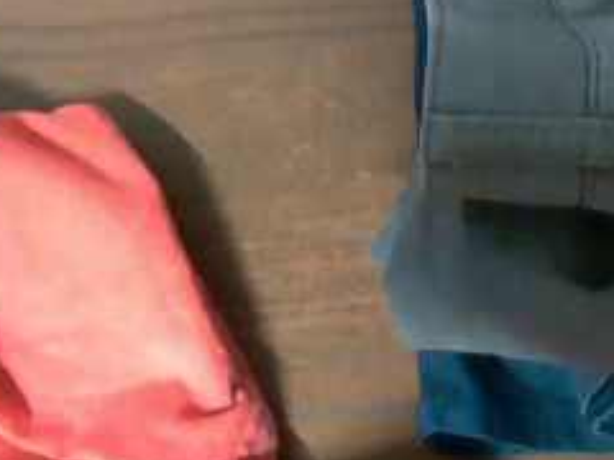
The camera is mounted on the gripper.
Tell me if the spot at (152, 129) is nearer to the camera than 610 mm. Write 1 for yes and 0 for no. 1
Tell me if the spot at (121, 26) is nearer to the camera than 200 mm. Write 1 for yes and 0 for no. 0
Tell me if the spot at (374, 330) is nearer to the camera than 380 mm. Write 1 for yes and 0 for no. 1
